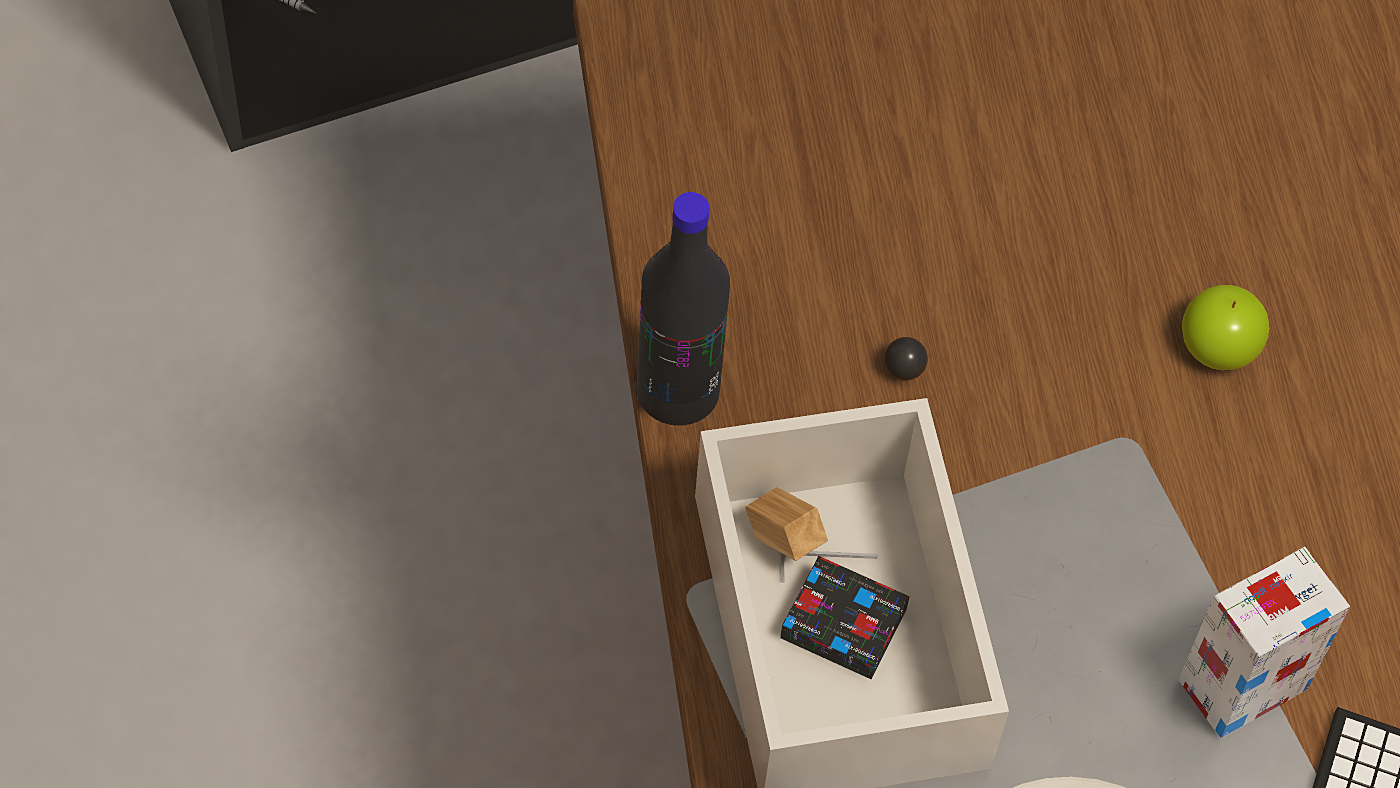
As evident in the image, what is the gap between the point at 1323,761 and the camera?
2.62 metres

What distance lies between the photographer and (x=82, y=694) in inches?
130.90

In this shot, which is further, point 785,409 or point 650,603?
point 650,603

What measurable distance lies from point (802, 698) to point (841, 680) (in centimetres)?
3.8

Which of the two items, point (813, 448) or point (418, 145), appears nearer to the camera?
point (813, 448)

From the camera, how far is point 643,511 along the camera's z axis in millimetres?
3465

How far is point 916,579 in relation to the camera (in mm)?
2705

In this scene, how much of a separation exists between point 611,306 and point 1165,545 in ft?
3.39

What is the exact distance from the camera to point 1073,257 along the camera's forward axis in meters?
2.88

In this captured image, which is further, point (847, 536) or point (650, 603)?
point (650, 603)

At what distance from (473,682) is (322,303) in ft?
1.70

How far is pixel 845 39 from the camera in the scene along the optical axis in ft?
9.84

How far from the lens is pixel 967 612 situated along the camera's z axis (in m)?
2.57

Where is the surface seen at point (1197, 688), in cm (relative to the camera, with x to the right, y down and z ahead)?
(42.8, 25.3, 264.0)

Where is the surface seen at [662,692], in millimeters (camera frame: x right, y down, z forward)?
(-41, 326, 3355)

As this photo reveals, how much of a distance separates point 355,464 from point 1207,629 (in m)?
1.23

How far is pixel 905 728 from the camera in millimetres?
2507
